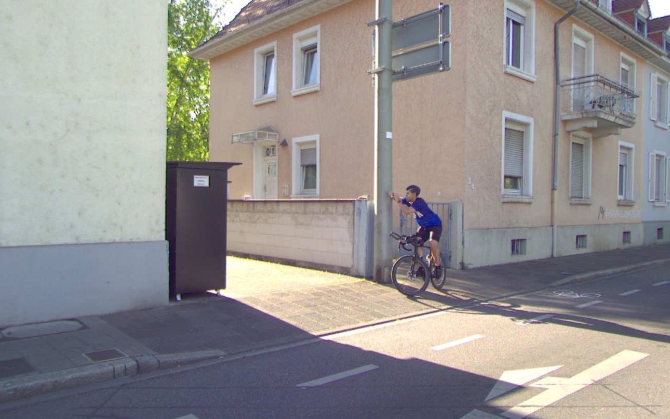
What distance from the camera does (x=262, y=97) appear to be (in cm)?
1794

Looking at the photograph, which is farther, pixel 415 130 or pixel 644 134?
pixel 644 134

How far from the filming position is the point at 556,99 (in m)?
15.6

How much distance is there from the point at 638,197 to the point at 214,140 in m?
16.4

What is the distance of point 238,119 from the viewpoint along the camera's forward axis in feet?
62.8

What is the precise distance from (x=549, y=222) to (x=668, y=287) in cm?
490

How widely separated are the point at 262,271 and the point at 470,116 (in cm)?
609

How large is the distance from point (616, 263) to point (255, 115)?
12.0 meters

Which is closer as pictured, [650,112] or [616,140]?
[616,140]

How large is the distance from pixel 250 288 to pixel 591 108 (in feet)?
39.3

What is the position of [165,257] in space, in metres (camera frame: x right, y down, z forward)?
(-2.36, 0.64, 7.00)

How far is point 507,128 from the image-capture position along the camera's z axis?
1399 centimetres

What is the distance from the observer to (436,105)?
13.0 meters

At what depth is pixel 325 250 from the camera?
35.5 feet

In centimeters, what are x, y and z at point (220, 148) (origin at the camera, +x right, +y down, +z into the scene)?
(-453, -232, 2005)

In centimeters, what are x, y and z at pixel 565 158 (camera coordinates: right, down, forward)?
(691, -150, 1617)

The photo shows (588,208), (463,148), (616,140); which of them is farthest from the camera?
(616,140)

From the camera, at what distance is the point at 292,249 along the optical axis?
38.0ft

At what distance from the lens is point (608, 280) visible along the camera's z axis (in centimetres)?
1152

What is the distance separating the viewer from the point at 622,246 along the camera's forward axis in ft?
62.7

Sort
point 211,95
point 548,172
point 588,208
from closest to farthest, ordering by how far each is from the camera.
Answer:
point 548,172, point 588,208, point 211,95

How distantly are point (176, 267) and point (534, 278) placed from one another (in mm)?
7683

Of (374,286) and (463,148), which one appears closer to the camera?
(374,286)
